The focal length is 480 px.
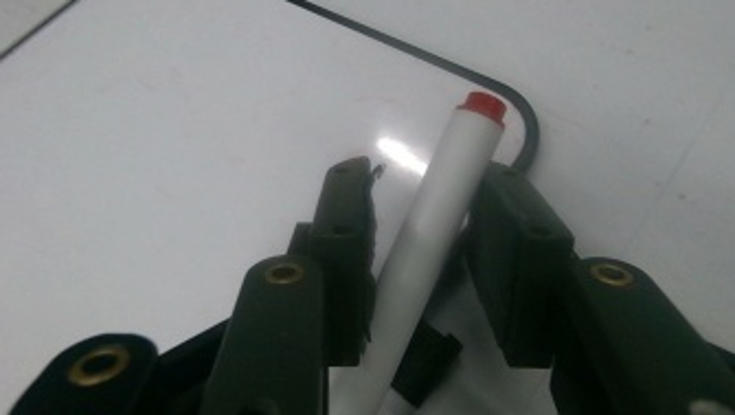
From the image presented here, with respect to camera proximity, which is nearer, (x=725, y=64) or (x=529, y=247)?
(x=529, y=247)

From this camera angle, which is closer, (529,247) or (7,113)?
(529,247)

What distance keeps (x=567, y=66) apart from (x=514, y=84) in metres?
0.02

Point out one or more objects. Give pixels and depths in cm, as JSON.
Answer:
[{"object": "black-edged whiteboard", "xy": [141, 132], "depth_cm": 16.2}, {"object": "white marker", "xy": [417, 253], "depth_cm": 9.0}, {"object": "white table", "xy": [690, 66], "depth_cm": 12.8}]

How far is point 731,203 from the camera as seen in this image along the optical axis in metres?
0.11

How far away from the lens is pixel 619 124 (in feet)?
0.41

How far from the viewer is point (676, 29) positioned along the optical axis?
0.14 m

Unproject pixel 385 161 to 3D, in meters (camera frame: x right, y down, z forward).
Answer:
(0.005, -0.013, 0.134)

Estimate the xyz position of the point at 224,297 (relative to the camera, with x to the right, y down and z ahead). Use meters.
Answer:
(-0.037, 0.023, 0.126)

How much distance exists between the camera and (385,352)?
0.287 feet

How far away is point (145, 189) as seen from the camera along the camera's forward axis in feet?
0.49

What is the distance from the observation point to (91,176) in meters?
0.16

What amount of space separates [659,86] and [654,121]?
0.040 feet

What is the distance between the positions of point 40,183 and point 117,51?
60mm

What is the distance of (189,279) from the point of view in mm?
131

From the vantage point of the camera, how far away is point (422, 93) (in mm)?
143

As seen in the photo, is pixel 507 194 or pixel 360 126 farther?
pixel 360 126
